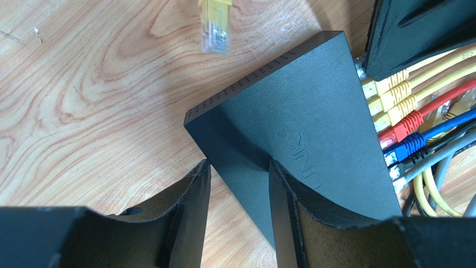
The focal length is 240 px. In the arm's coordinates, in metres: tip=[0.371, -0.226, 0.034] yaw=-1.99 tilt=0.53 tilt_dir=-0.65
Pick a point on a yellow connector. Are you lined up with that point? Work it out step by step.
Yellow connector: at (210, 17)
Spot straight below the gripper: (240, 167)
Error right in the picture ~ -0.016 m
Error up in the picture ~ 0.085 m
Picture right, in the arm's axes = (cos(yaw), sin(yaw)) = (cos(-1.99), sin(-1.99)) = (-0.407, -0.913)
Picture up, in the arm's axes = (-sin(yaw), cos(yaw)) = (0.913, -0.407)
Move = error right * picture right + error up * picture up = -0.016 * (-0.407, -0.913) + 0.085 * (0.913, -0.407) = (0.084, -0.020) m
New position = tip + move = (0.371, -0.226) + (0.084, -0.020) = (0.455, -0.246) m
Distance to move = sqrt(0.084**2 + (-0.020)**2) = 0.086 m
Lined up (within 0.02 m)? 0.086 >= 0.02, so no
